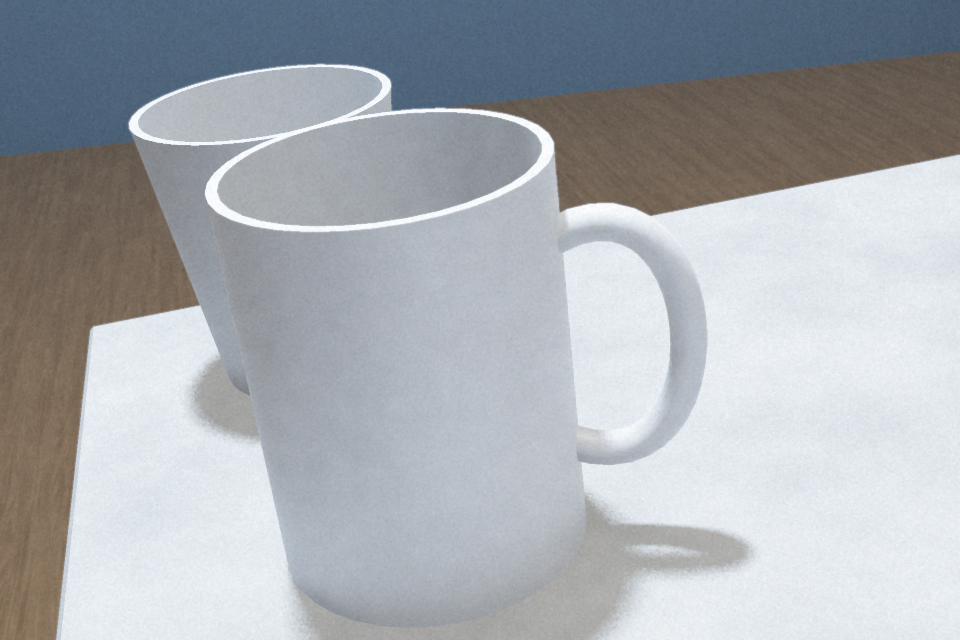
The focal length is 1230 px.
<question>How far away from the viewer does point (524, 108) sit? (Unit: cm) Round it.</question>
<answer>338cm.</answer>
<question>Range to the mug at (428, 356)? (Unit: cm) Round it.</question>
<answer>29cm.</answer>
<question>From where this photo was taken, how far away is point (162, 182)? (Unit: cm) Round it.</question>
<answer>41cm.</answer>
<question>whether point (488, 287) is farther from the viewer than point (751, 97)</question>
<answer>No.</answer>
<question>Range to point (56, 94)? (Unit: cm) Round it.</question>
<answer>345cm.</answer>
